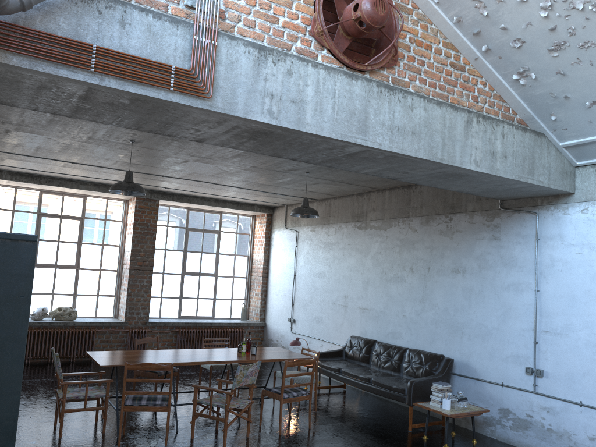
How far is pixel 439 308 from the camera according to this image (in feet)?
27.9

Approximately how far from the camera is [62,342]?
35.6 ft

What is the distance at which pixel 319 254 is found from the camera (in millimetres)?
11704

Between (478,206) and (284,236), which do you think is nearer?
(478,206)

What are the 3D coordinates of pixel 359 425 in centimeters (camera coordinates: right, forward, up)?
(91, 761, -297)

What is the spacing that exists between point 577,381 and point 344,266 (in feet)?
17.0

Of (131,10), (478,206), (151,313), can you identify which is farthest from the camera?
(151,313)

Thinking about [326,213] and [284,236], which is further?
[284,236]

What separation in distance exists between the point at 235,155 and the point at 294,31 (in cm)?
338

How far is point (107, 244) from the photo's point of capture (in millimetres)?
12396

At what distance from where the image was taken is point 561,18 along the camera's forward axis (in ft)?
16.2

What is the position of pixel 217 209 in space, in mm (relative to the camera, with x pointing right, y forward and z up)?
(-2101, 13552, 359)

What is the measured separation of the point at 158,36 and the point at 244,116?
34.8 inches

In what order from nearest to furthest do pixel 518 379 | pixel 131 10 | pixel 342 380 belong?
pixel 131 10 < pixel 518 379 < pixel 342 380

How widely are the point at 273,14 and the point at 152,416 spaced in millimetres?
5730

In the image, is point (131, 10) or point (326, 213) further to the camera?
point (326, 213)

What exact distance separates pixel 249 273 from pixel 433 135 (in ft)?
31.2

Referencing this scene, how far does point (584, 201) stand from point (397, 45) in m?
3.30

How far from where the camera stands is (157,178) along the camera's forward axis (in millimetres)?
10464

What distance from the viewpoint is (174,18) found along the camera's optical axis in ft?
13.2

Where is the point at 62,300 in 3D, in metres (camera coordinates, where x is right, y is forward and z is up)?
(-5.39, 11.82, -1.77)

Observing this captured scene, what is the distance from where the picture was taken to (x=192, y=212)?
13529 millimetres

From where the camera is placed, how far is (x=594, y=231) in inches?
254
